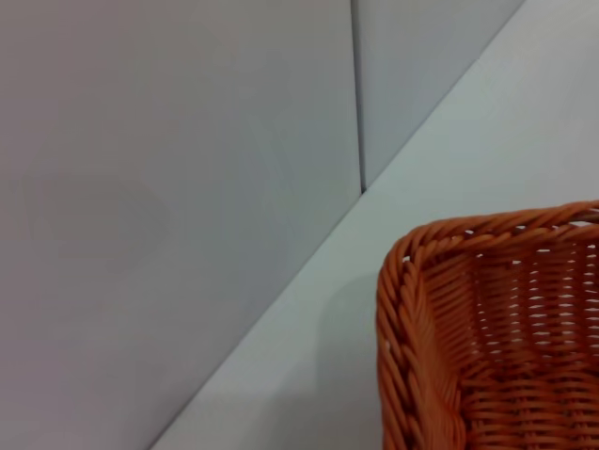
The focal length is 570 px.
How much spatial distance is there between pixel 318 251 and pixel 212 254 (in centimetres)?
12.6

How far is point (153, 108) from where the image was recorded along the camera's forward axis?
0.20 m

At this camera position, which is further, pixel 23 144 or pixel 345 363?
pixel 345 363

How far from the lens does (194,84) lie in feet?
0.68

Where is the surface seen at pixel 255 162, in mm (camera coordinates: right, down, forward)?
(-21, -30, 276)

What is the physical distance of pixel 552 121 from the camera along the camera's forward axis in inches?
17.53

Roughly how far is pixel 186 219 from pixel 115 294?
0.143ft

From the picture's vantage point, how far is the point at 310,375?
34.6 cm

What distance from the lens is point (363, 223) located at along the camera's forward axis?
1.335 ft

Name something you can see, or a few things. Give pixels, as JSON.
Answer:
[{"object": "large orange woven wicker basket", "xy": [496, 329]}]

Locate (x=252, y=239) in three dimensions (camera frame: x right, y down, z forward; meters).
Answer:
(-0.026, 0.008, 0.313)

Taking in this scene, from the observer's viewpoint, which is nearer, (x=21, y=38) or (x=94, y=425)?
(x=21, y=38)

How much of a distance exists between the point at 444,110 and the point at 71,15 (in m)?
0.36

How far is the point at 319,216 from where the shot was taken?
37.5 cm

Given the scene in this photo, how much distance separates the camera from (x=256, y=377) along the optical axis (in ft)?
1.13

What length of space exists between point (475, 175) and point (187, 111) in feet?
0.89

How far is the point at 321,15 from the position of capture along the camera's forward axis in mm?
256

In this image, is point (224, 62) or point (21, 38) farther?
point (224, 62)
